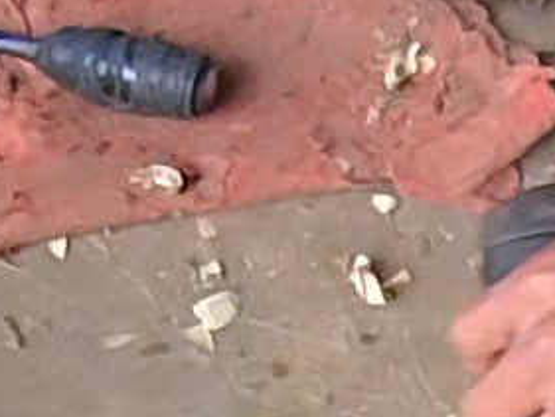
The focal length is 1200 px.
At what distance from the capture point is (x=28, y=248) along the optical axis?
0.545 m

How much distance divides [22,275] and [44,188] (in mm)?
41

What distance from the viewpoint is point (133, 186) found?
0.552 meters

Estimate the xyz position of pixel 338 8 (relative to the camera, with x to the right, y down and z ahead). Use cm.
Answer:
(3.2, -10.7, 64.7)

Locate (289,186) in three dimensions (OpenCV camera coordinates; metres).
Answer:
(0.005, -0.010, 0.567)

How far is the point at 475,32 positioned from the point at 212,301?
0.670 feet

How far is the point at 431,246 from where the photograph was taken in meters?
0.567

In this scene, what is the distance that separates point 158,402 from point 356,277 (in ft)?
0.342

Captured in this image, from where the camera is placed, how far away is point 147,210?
554mm

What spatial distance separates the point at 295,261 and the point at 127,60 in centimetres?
12.5

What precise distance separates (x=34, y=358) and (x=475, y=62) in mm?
269

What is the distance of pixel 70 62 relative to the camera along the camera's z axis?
22.98 inches

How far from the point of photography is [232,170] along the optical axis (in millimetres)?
568

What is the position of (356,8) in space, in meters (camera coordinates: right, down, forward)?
(0.042, -0.106, 0.647)

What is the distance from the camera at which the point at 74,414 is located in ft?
1.652

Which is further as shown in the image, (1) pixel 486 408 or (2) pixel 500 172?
(2) pixel 500 172

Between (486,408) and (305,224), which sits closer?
(486,408)

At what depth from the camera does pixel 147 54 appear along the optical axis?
57.0 centimetres

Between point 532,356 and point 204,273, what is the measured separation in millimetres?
221

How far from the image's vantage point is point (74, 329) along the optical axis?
1.729 ft
